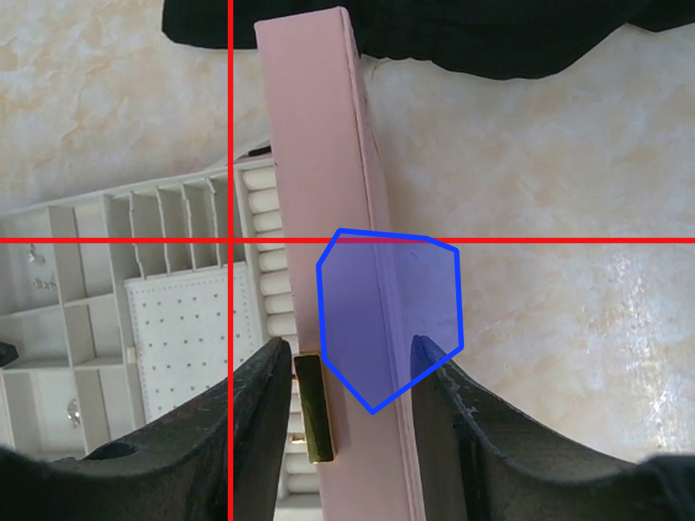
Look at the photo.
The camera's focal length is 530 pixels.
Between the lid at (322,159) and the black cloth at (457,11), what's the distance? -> around 21.9 centimeters
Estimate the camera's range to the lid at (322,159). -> around 15.0 centimeters
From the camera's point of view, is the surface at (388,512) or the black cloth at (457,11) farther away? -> the black cloth at (457,11)
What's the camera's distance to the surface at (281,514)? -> around 43.4 centimeters
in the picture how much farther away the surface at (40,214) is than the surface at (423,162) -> around 6.1 centimeters
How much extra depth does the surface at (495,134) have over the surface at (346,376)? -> around 21.9 centimeters
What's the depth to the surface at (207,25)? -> around 42.0 centimeters
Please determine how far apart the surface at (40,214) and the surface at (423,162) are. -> around 31.8 centimeters
